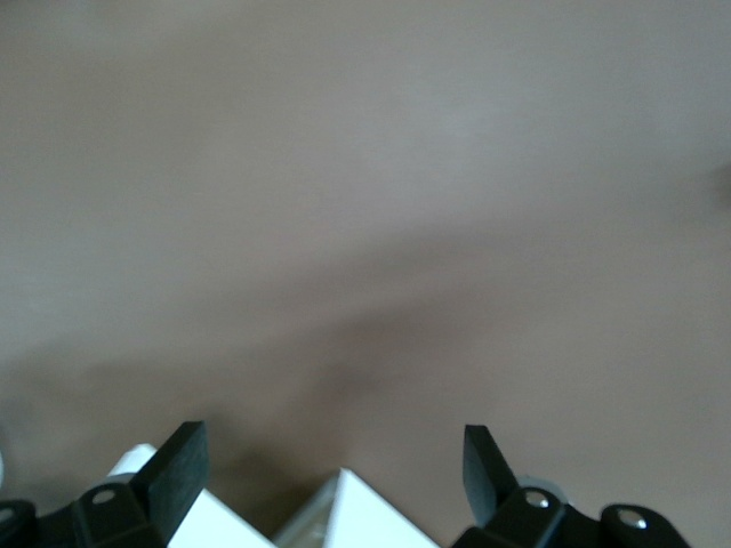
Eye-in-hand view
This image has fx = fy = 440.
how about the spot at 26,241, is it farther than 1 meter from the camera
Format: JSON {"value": false}
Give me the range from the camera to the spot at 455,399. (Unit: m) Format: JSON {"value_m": 0.467}
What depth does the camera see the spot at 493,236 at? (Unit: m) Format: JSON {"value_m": 0.432}
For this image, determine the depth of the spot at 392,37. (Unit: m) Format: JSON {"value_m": 0.405}
